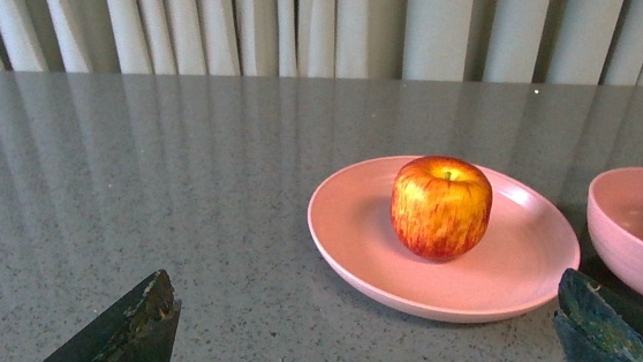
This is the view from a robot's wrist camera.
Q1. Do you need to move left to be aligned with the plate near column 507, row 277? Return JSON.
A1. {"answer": false}

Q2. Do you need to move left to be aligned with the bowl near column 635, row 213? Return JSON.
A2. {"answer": false}

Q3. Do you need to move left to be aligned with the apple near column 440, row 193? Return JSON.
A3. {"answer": false}

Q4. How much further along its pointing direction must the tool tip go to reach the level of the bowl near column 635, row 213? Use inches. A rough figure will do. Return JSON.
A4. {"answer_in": 9}

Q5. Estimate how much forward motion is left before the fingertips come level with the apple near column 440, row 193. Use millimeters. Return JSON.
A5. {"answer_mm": 178}

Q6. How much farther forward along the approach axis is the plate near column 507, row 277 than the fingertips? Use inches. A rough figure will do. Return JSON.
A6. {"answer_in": 6}

